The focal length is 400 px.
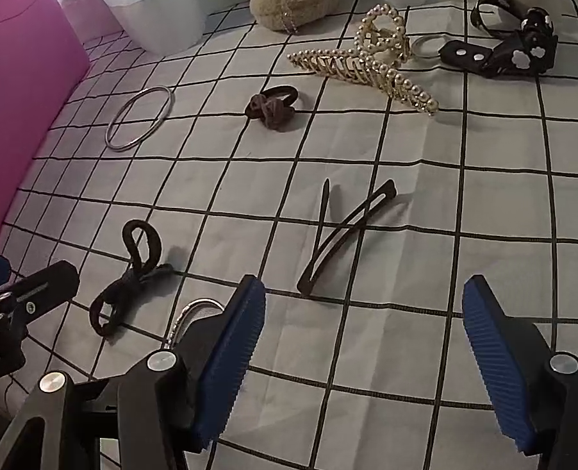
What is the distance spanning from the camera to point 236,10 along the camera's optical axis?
36.0 centimetres

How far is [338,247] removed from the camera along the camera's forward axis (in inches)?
7.56

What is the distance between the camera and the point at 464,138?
7.70 inches

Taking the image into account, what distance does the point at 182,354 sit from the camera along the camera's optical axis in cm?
8.7

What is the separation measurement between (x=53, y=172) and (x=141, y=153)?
12.3 cm

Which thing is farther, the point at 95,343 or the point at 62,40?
the point at 62,40

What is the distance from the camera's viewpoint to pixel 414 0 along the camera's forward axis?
10.41 inches

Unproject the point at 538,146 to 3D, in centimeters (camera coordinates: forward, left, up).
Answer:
(17.7, -13.2, 4.6)

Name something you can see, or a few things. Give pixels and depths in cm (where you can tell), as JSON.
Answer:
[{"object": "black bow clip", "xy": [509, 41], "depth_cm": 19.2}, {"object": "dark hair tie", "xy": [131, 279]}, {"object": "brown hair clip", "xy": [346, 233], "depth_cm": 19.3}]

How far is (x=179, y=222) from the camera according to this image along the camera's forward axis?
238mm

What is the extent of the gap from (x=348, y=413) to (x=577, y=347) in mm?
101

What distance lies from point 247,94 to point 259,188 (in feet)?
0.29

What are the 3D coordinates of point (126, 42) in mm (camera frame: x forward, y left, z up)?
(420, 212, 226)

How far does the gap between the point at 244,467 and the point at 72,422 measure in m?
0.12

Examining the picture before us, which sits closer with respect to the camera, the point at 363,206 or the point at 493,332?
the point at 493,332

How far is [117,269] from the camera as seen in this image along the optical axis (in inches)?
9.45

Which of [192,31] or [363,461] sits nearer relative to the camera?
[363,461]

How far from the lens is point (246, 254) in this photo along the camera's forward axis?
0.691 feet
